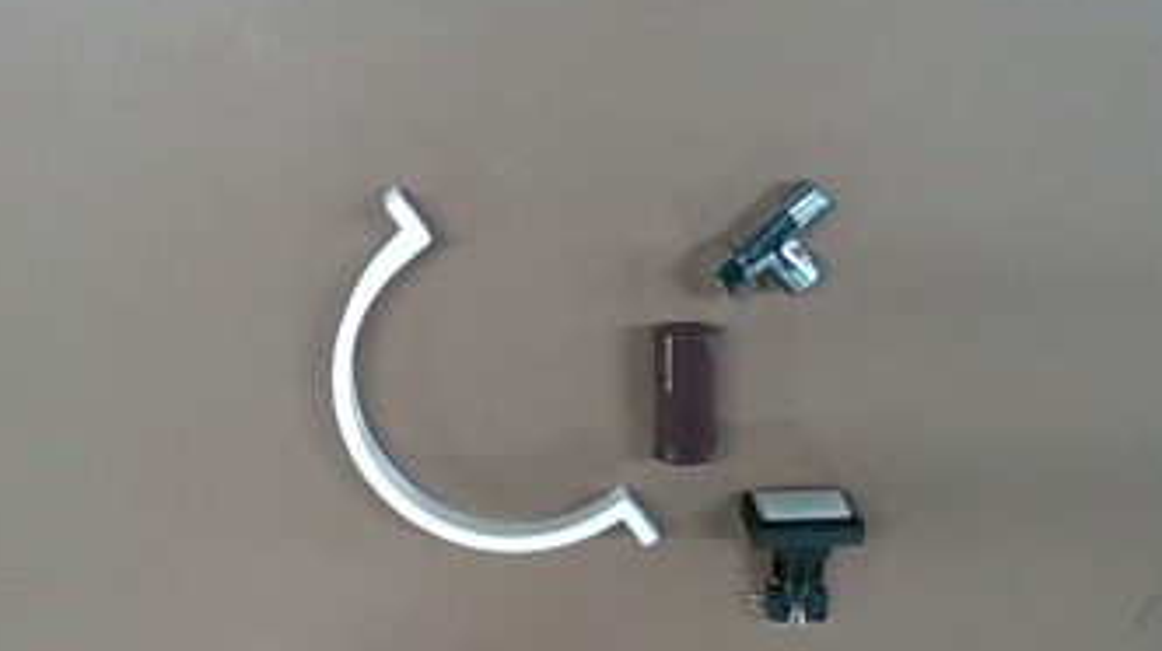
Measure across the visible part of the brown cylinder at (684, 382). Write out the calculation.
Physical size ≈ 6.4 cm
Opposite edges: (683, 323), (687, 462)
Size in pixels = √((687 − 683)² + (462 − 323)²) = 139 px
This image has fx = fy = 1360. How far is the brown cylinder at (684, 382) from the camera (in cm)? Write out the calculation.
Distance = focal length × physical size / size in pixels = 1360 × 6.4 / 139 = 62.6 cm
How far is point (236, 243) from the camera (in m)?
0.62
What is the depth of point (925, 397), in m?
0.63
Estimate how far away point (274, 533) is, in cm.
65.7
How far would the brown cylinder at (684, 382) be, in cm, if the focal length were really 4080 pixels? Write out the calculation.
Distance = focal length × physical size / size in pixels = 4080 × 6.4 / 139 = 187.9 cm
